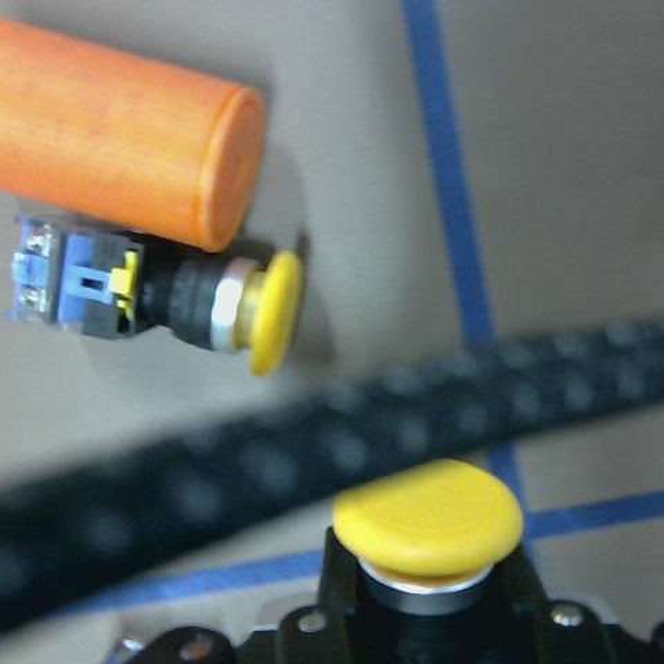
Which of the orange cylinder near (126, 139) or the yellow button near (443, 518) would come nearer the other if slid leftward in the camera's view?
the yellow button

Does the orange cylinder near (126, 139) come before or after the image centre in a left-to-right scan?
before

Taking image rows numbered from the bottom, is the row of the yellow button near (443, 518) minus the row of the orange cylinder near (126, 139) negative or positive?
negative

